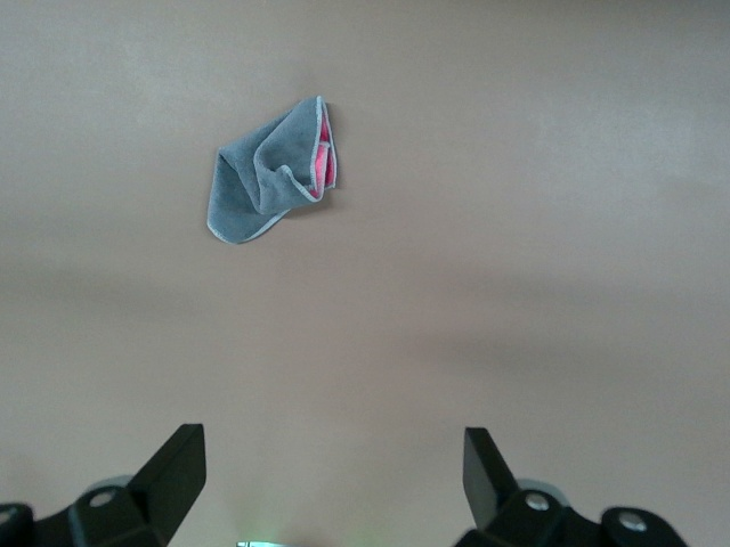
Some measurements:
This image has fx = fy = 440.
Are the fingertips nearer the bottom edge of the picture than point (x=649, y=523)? No.
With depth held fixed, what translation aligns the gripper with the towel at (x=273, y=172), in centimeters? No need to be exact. 8 centimeters left, 13 centimeters up.
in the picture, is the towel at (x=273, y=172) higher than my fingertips Yes.
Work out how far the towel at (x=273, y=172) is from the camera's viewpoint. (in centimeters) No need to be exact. Approx. 46 centimeters.
